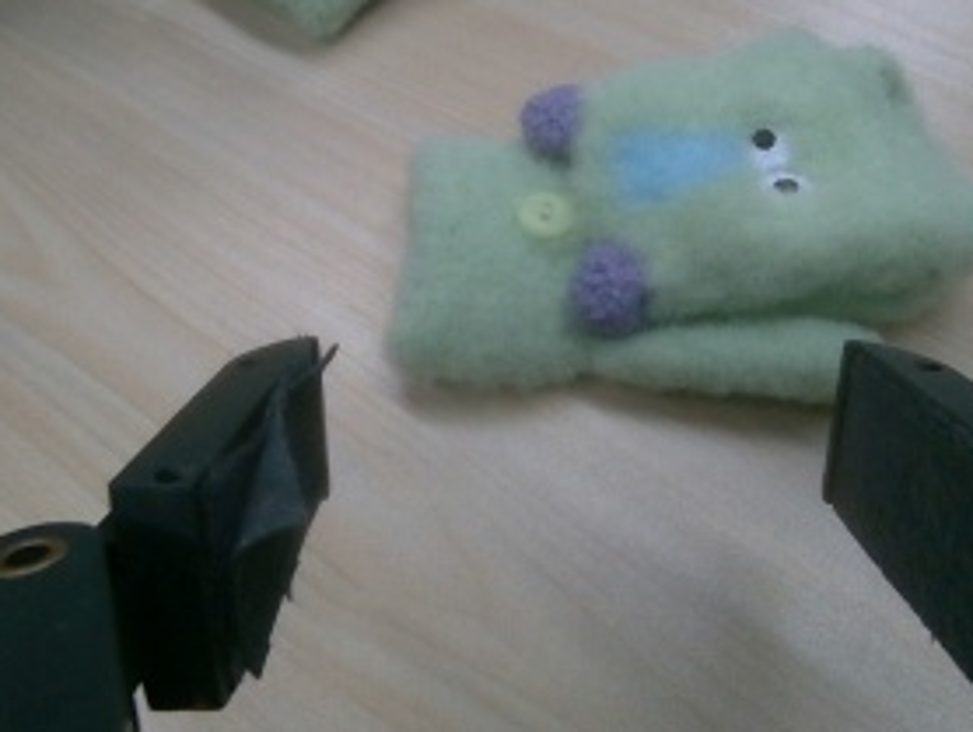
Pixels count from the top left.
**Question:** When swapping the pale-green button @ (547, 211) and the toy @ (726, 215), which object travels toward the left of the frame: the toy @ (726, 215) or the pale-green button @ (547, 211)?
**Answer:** the toy

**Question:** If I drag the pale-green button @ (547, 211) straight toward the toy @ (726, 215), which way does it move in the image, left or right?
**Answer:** right

